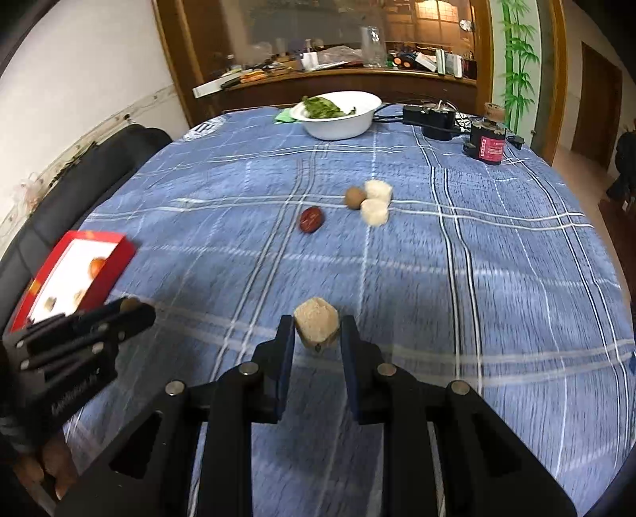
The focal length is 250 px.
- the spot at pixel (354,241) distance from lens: 20.1cm
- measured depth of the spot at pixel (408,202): 22.7cm
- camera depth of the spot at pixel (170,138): 111.6cm
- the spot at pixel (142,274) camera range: 21.9cm
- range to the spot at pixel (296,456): 10.2cm
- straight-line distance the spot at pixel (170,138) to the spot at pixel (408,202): 145.2cm
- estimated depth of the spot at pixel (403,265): 17.8cm
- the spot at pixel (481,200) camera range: 21.8cm
